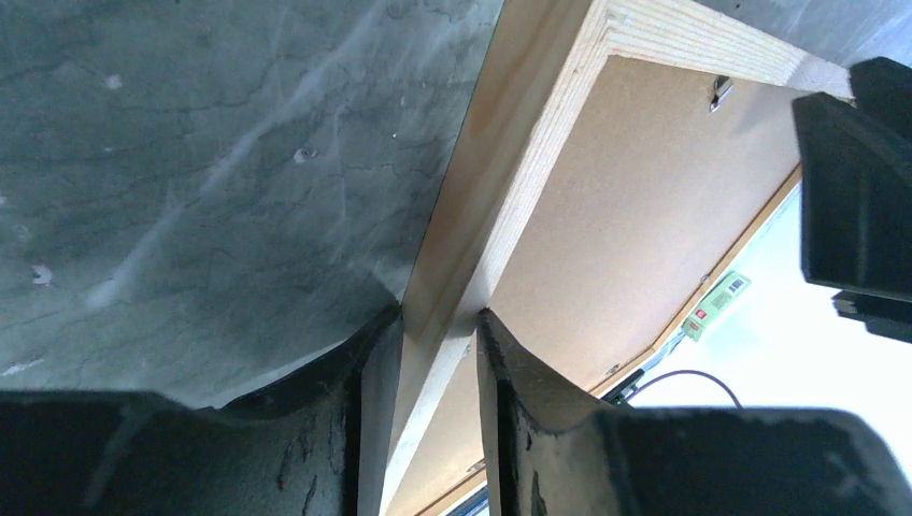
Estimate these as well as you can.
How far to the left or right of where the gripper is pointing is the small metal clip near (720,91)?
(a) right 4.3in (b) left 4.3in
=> (a) right 4.3in
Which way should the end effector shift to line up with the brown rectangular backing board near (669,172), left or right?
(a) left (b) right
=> (b) right
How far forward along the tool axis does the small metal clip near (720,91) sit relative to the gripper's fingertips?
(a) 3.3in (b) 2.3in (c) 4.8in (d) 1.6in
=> (a) 3.3in
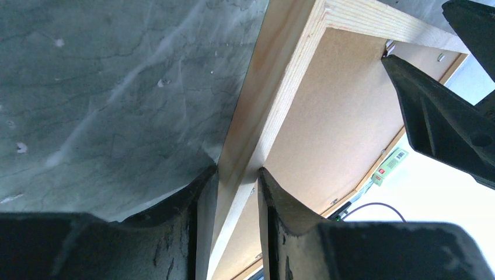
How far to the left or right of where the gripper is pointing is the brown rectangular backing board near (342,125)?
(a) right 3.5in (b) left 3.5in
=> (a) right 3.5in
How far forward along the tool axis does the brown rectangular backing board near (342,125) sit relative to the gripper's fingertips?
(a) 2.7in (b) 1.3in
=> (a) 2.7in
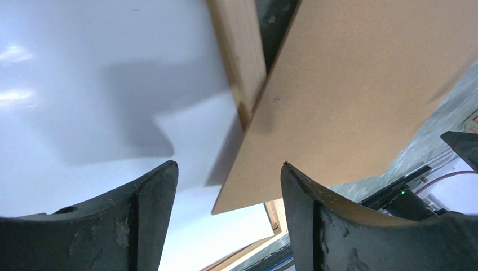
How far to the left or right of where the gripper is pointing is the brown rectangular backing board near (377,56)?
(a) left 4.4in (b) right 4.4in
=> (b) right 4.4in
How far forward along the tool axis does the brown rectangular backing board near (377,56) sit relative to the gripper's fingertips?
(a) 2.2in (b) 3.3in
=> (b) 3.3in
